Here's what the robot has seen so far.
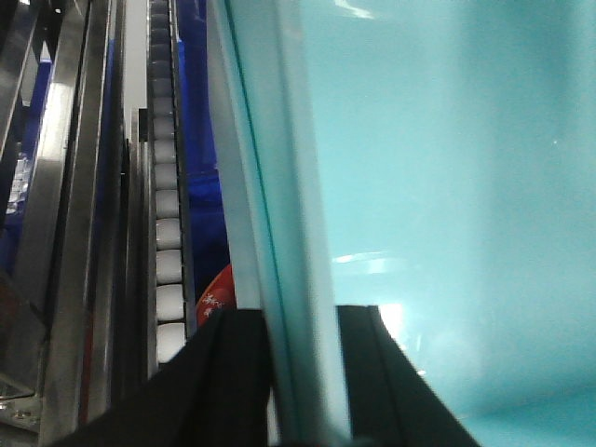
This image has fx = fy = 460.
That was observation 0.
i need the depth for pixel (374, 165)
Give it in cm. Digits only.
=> 22
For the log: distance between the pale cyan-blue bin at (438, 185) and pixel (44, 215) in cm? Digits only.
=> 34
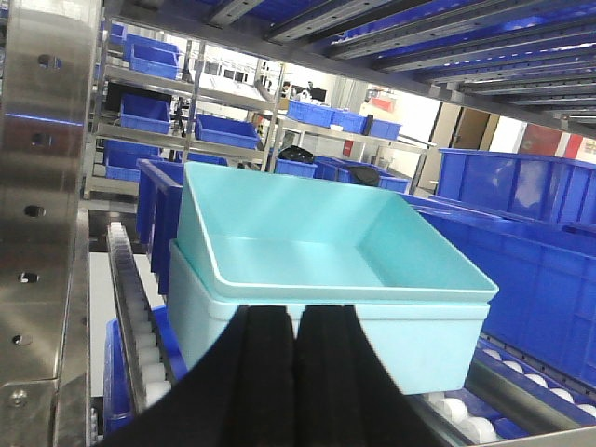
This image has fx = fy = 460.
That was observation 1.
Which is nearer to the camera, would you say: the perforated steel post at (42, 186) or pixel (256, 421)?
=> pixel (256, 421)
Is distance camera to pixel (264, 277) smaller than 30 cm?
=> No.
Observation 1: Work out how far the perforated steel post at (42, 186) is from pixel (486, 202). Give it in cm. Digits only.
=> 121
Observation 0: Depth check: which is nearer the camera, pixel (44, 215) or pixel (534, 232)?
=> pixel (534, 232)
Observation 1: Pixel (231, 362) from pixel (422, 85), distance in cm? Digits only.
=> 125
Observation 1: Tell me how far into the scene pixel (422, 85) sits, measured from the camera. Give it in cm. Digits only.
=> 124
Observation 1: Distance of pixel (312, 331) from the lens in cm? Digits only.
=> 11
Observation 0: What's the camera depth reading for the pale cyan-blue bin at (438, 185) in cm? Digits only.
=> 22
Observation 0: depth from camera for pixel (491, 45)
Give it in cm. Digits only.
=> 22
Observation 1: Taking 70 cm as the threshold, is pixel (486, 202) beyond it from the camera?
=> Yes.
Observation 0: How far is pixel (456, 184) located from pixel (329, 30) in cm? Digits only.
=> 9
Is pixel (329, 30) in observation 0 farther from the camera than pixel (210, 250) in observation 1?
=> No.
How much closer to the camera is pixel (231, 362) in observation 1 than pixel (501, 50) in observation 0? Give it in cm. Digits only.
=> 12
